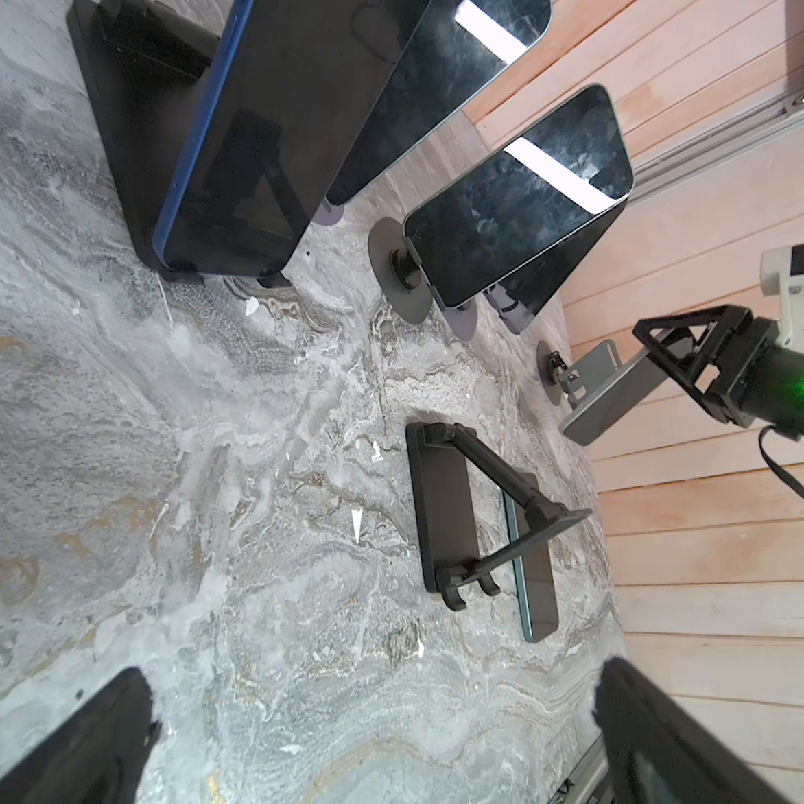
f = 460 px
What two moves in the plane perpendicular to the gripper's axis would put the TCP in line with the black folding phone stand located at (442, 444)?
right by 0.057 metres and down by 0.083 metres
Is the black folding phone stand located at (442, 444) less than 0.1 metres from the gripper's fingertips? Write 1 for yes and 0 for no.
0
